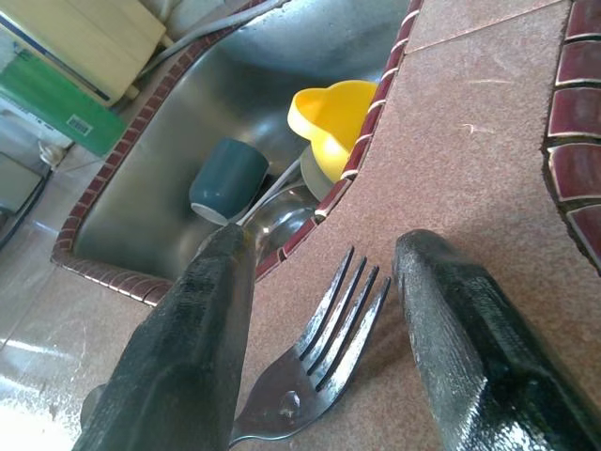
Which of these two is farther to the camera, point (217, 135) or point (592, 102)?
point (217, 135)

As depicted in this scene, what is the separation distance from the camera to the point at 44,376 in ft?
0.810

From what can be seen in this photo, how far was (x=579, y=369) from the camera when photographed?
0.071m

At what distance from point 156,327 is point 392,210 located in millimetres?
83

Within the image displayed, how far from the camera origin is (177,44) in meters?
0.543

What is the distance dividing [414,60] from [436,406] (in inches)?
5.33

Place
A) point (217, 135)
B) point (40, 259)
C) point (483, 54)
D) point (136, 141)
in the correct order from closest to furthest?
1. point (483, 54)
2. point (40, 259)
3. point (136, 141)
4. point (217, 135)

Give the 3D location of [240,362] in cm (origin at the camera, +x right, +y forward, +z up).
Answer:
(-1.4, 9.2, -3.4)

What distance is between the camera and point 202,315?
2.64 inches

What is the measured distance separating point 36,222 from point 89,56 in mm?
286

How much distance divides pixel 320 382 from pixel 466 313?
5.0cm

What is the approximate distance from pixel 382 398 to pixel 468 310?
3.6 cm

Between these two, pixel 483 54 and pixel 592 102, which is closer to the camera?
pixel 592 102

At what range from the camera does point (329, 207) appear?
14.6cm

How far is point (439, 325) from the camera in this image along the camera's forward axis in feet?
0.256

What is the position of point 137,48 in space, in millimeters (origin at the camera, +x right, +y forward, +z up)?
(-238, 550, 253)

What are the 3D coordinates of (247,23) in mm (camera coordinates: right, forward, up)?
(-61, 432, 228)

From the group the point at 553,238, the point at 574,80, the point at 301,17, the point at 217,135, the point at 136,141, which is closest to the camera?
the point at 553,238

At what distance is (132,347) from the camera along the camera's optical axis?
0.212 ft

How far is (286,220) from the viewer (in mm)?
409

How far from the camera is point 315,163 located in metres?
0.327

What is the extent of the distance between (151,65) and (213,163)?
238 millimetres

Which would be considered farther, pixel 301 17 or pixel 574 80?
pixel 301 17
